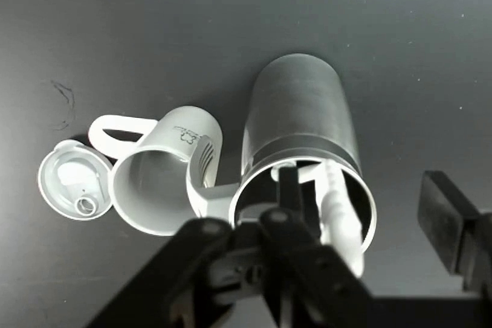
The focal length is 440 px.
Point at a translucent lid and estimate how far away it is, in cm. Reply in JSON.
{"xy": [74, 169], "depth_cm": 48.9}
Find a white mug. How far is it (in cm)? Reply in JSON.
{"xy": [147, 182], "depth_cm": 42.3}
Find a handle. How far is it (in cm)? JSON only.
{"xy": [114, 148], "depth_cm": 37.9}
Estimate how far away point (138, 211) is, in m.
0.391
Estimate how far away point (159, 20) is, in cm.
43.6
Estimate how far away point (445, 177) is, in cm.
15.8
